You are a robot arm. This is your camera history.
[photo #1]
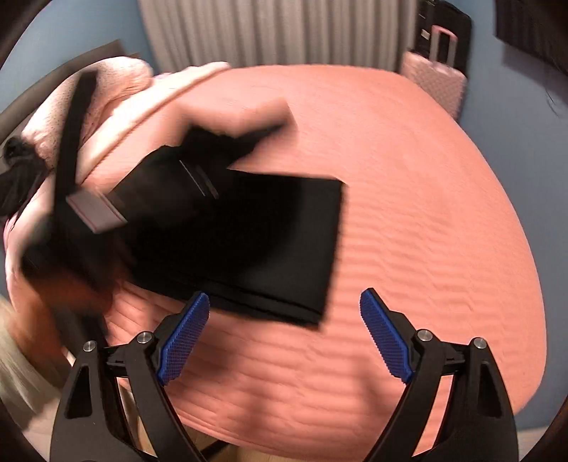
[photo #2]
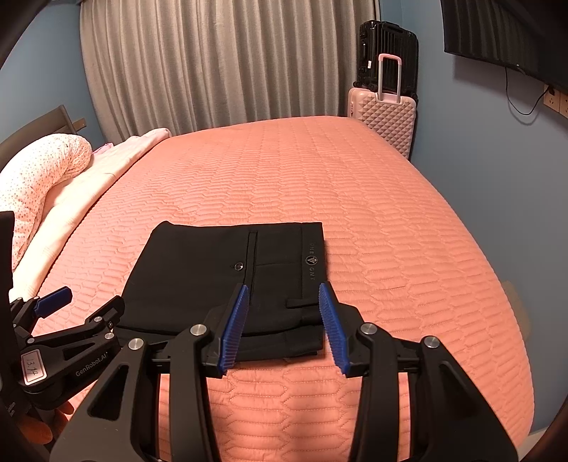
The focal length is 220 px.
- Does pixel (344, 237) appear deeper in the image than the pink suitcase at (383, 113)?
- no
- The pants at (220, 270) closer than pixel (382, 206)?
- yes
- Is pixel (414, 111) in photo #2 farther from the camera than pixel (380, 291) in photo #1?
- yes
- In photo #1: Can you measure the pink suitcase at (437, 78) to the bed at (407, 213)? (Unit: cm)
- about 135.7 centimetres
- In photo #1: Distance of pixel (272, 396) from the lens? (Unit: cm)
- about 16.7 centimetres
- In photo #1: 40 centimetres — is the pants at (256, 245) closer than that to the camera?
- yes
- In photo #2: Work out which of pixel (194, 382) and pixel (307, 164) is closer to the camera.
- pixel (194, 382)
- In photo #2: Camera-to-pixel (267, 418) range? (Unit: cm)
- about 18.3 centimetres
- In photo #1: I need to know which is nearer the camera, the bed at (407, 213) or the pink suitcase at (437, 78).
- the bed
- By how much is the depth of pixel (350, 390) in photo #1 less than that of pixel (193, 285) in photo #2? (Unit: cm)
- 14.1 centimetres
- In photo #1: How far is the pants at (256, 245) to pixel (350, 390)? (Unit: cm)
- about 19.2 centimetres
